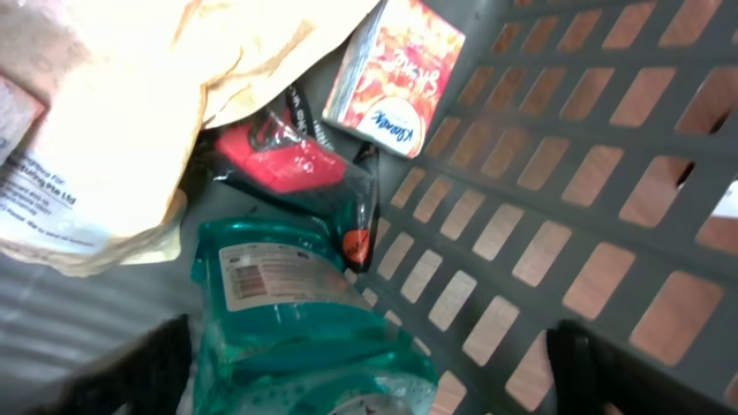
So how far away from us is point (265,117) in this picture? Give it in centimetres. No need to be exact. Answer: 17 cm
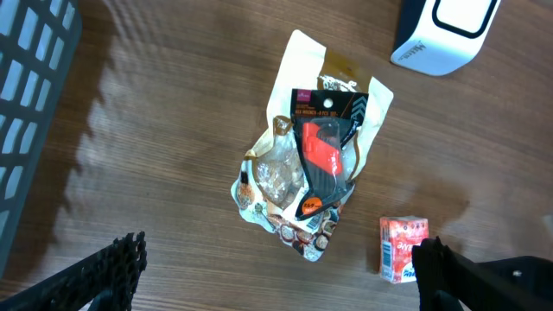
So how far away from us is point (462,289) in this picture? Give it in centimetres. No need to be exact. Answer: 7 cm
